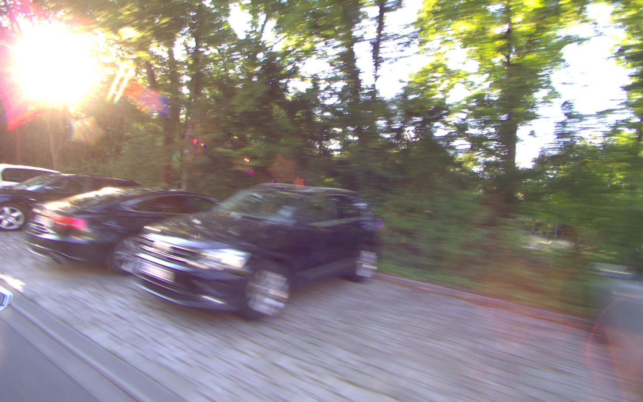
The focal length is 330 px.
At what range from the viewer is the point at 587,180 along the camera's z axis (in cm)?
820

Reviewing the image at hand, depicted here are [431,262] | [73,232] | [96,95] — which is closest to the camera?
[73,232]

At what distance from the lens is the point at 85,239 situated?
4.60m

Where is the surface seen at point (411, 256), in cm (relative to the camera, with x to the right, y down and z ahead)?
(187, 95, 698)

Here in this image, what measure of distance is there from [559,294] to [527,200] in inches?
168

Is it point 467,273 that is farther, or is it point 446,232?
point 446,232

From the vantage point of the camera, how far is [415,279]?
652 cm

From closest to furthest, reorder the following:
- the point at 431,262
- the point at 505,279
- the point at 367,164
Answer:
the point at 505,279 → the point at 431,262 → the point at 367,164

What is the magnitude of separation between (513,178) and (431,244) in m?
2.66

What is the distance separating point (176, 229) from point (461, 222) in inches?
240

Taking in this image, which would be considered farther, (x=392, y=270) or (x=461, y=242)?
(x=461, y=242)

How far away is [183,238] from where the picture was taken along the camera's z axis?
371cm

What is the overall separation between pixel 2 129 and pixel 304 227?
27746mm

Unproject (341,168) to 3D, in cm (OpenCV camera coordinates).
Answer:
(56, -124, 1010)

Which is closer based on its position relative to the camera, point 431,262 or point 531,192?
point 431,262

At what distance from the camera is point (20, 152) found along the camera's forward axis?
20.0 meters

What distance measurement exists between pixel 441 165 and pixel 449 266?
2.29 m

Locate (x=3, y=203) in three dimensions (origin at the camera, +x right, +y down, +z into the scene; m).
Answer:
(-7.18, -0.14, 7.43)

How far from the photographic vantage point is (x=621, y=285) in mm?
3747

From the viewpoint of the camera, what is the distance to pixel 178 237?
366 cm

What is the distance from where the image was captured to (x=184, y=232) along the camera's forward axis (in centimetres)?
358

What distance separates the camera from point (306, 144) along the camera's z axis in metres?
10.2

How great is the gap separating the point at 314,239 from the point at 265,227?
830 mm
